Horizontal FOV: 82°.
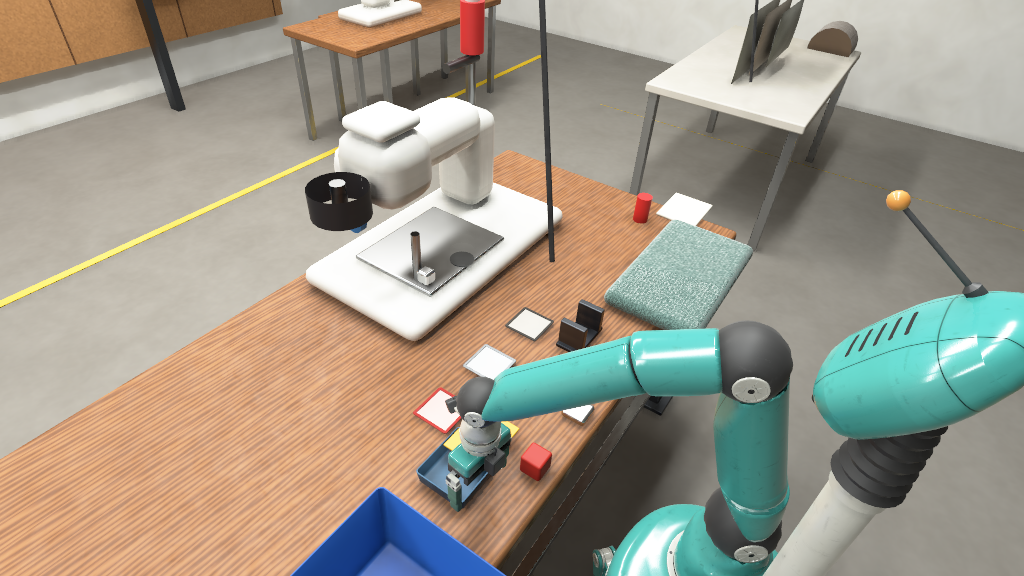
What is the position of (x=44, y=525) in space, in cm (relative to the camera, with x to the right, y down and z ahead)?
(-86.6, 44.0, 109.4)

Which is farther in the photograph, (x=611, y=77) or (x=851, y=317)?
(x=611, y=77)

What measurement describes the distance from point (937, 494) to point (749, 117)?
73.18 inches

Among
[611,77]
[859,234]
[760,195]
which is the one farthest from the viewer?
[611,77]

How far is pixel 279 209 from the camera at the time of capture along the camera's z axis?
3491 mm

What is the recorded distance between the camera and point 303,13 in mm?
5469

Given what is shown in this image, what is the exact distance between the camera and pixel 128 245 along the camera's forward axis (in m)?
3.142

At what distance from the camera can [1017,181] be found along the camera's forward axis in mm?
4234

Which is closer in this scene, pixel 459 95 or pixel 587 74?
pixel 459 95

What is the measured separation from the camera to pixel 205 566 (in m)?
1.051

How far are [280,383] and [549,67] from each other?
4.886 metres

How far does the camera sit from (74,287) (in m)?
2.873

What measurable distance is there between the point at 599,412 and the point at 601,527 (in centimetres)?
88.3

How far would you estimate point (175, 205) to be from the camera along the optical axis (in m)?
3.470

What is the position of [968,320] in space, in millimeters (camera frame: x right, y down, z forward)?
(356, 25, 461)

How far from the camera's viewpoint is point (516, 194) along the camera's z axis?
6.501ft

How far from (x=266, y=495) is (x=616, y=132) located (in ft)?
12.991

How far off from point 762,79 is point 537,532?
2.755m

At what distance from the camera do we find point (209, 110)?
14.753ft

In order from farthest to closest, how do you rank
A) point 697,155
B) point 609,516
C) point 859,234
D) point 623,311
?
point 697,155 > point 859,234 > point 609,516 > point 623,311

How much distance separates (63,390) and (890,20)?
590.7 cm

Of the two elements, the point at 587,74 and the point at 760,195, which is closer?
the point at 760,195

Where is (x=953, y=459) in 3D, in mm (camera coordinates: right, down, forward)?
(1750, 680, 2341)
